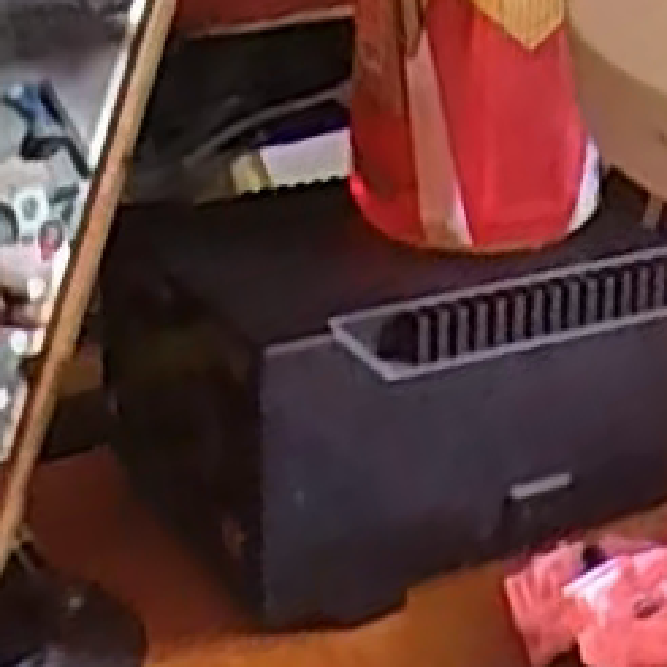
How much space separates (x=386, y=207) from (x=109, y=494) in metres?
0.116

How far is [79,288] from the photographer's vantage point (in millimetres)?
394

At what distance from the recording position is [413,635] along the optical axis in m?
0.463

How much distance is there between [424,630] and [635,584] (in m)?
0.074

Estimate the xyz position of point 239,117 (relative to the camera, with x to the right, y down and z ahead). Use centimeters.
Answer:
(-4.1, -9.4, 72.7)

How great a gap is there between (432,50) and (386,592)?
0.150m

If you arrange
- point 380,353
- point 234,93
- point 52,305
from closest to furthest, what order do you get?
point 52,305 < point 380,353 < point 234,93

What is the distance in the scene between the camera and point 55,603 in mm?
472

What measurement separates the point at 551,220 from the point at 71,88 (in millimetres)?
151

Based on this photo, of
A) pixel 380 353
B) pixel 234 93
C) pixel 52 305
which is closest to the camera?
pixel 52 305

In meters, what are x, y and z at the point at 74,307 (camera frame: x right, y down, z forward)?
(-0.060, -0.006, 0.396)

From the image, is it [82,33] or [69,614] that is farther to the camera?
[69,614]

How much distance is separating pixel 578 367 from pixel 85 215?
0.155 metres

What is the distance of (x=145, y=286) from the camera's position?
50.2 cm

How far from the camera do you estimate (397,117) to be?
1.553ft

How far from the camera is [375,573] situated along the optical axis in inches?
18.38

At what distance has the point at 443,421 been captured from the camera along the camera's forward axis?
45.6 cm

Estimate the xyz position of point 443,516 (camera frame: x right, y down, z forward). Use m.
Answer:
(0.031, 0.050, 0.467)

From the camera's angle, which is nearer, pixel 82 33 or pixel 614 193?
pixel 82 33

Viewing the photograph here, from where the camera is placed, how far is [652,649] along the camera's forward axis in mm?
388

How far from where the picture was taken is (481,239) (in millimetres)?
471

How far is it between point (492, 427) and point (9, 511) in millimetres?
136

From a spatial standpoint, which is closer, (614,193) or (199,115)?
(614,193)
